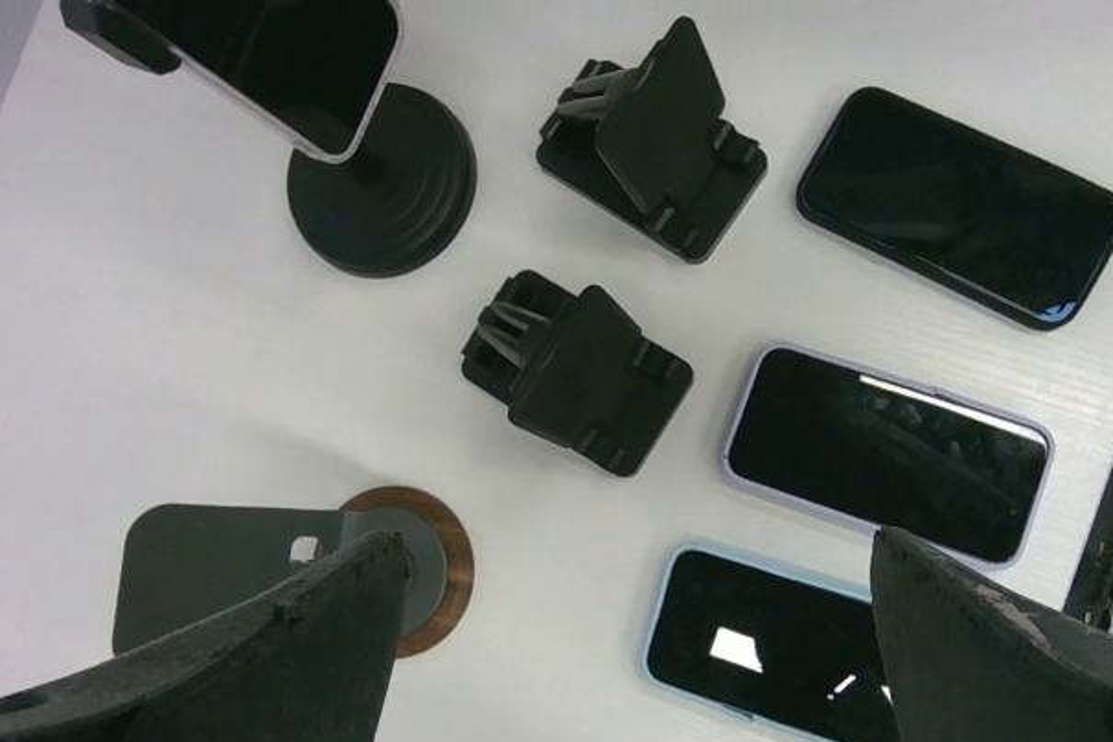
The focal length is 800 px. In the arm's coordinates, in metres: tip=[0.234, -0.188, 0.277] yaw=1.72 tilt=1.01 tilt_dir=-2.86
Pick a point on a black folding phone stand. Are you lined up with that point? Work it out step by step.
Black folding phone stand: at (641, 146)
Going straight down, the gripper lands at: (744, 537)
Gap right in the image ≈ -0.036 m
Gap up in the image ≈ 0.174 m
Image right, in the arm's axes = (cos(yaw), sin(yaw)) = (cos(1.72), sin(1.72)) = (-0.149, 0.989)
Image up, in the arm's axes = (-sin(yaw), cos(yaw)) = (-0.989, -0.149)
Move = gap right × image right + gap up × image up = -0.036 × (-0.149, 0.989) + 0.174 × (-0.989, -0.149) = (-0.167, -0.062) m
Target = tip + move = (0.234, -0.188) + (-0.167, -0.062) = (0.067, -0.250) m
Distance to move = √((-0.167)² + (-0.062)²) = 0.178 m
Lined up (within 0.02 m)? 0.178 ≥ 0.02, so no
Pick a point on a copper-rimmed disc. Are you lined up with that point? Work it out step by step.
Copper-rimmed disc: at (401, 498)
Going straight down, the gripper lands at: (744, 537)
Gap right in the image ≈ -0.187 m
Gap up in the image ≈ 0.023 m
Image right, in the arm's axes = (cos(yaw), sin(yaw)) = (cos(1.72), sin(1.72)) = (-0.149, 0.989)
Image up, in the arm's axes = (-sin(yaw), cos(yaw)) = (-0.989, -0.149)
Move = gap right × image right + gap up × image up = -0.187 × (-0.149, 0.989) + 0.023 × (-0.989, -0.149) = (0.005, -0.188) m
Target = tip + move = (0.234, -0.188) + (0.005, -0.188) = (0.239, -0.376) m
Distance to move = √(0.005² + (-0.188)²) = 0.188 m
Lined up (within 0.02 m)? 0.188 ≥ 0.02, so no
